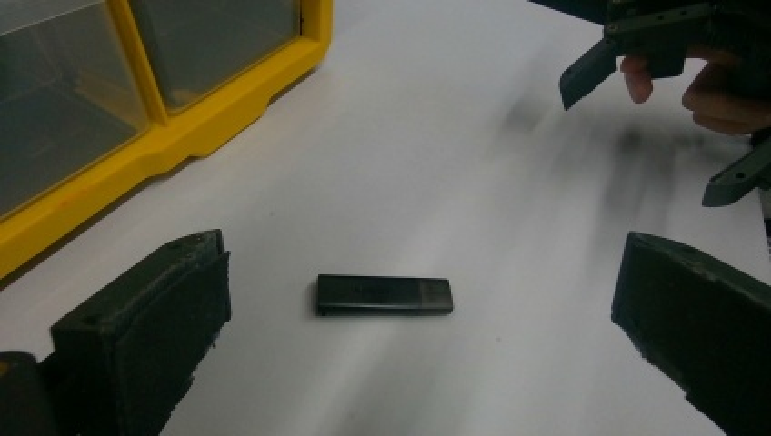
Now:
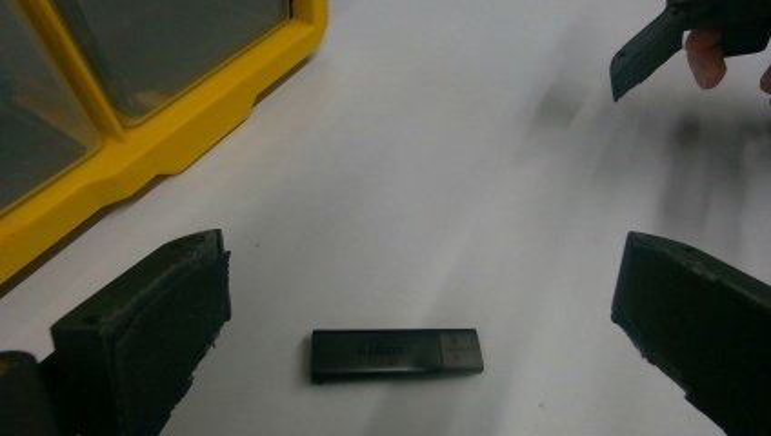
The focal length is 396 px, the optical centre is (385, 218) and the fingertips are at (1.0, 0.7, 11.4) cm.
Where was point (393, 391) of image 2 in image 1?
[382, 323]
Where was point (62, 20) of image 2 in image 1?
[136, 26]
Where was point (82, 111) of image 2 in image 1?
[139, 99]
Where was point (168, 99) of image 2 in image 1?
[200, 95]
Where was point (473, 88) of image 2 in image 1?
[453, 98]
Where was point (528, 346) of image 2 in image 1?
[490, 296]
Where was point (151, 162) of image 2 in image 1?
[186, 145]
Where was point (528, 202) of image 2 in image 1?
[496, 190]
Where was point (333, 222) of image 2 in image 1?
[334, 198]
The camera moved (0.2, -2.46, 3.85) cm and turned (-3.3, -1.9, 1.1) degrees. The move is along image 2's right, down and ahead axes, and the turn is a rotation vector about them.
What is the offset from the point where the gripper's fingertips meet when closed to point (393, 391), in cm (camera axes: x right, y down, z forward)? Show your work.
Same point in image 1: (382, 323)
Lens distortion: small
Without the rotation = (382, 323) rotated by (3.3, 1.9, -1.1) degrees = (397, 299)
Disparity in y = 299 - 391 = -92 px
Pixels from centre = 299 - 218 = 81 px
Depth = (focal length * move down - pixels from centre * move ahead) / disparity = (396 * (-2.46) - 81 * 3.85) / (-92) = (-974.16 - 311.85) / (-92) = -1286.01 / (-92) = 14.0 cm
Right of the camera = (x - centre x) * depth / focal length = (393 - 385) * 14.0 / 396 = 0.3 cm
Down from the camera = (y - centre y) * depth / focal length = (391 - 218) * 14.0 / 396 = 6.1 cm
From the fingertips = (right, down, depth) - fingertips = (0.3, 6.1, 14.0) - (1.0, 0.7, 11.4) = (-0.7, 5.4, 2.6) cm
Is that point where the fingertips would close? no
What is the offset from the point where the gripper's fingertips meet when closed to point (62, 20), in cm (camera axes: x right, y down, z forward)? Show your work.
Same point in image 1: (136, 26)
Lens distortion: small
Without the rotation = (136, 26) rotated by (3.3, 1.9, -1.1) degrees = (143, 6)
Disparity in x = 143 - 62 = 81 px
Pixels from centre = 143 - 385 = -242 px
Depth = (focal length * move right - pixels from centre * move ahead) / disparity = (396 * 0.2 - (-242) * 3.85) / 81 = (79.2 - (-931.7)) / 81 = 1010.9 / 81 = 12.5 cm
Right of the camera = (x - centre x) * depth / focal length = (62 - 385) * 12.5 / 396 = -10.2 cm
Down from the camera = (y - centre y) * depth / focal length = (20 - 218) * 12.5 / 396 = -6.2 cm
From the fingertips = (right, down, depth) - fingertips = (-10.2, -6.2, 12.5) - (1.0, 0.7, 11.4) = (-11.2, -6.9, 1.1) cm
Is that point where the fingertips would close? no
